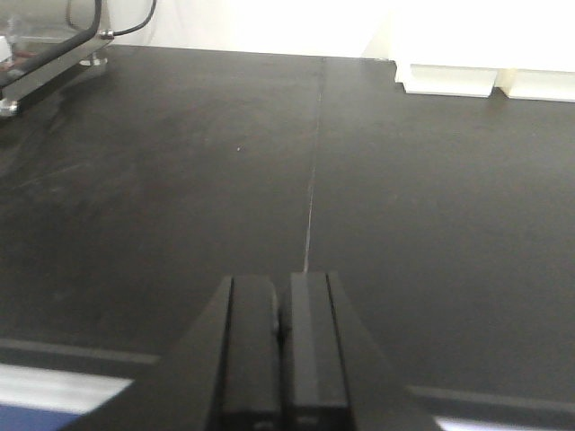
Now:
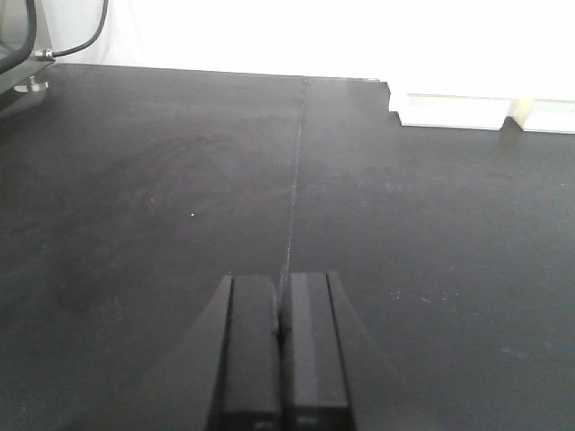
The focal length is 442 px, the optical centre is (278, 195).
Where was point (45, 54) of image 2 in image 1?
[107, 33]
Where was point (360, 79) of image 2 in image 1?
[372, 59]
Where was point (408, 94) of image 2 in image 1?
[411, 65]
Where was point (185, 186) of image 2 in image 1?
[229, 131]
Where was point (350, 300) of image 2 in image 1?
[358, 200]
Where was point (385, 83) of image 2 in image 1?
[393, 61]
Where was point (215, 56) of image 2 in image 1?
[245, 38]
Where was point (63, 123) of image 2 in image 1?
[125, 88]
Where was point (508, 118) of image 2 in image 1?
[495, 88]
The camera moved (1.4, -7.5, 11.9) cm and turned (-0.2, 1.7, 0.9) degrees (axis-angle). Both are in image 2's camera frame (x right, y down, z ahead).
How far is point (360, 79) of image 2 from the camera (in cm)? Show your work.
Same point in image 1: (372, 59)
Lens distortion: small
With the camera's turn undone = (372, 59) rotated by (0.2, -1.7, -0.9) degrees = (356, 57)
Parallax in y = 57 - 79 = -22 px
Pixels from centre = 57 - 195 = -138 px
Depth = (focal length · move down - pixels from centre · move ahead) / parallax = (442 · (-7.5) - (-138) · 11.9) / (-22) = (-3315 - (-1642.2)) / (-22) = -1672.8 / (-22) = 76.0 cm
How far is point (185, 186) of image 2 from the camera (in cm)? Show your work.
Same point in image 1: (229, 131)
Lens distortion: small
With the camera's turn undone = (229, 131) rotated by (0.2, -1.7, -0.9) degrees = (215, 130)
Parallax in y = 130 - 186 = -56 px
Pixels from centre = 130 - 195 = -65 px
Depth = (focal length · move down - pixels from centre · move ahead) / parallax = (442 · (-7.5) - (-65) · 11.9) / (-56) = (-3315 - (-773.5)) / (-56) = -2541.5 / (-56) = 45.4 cm
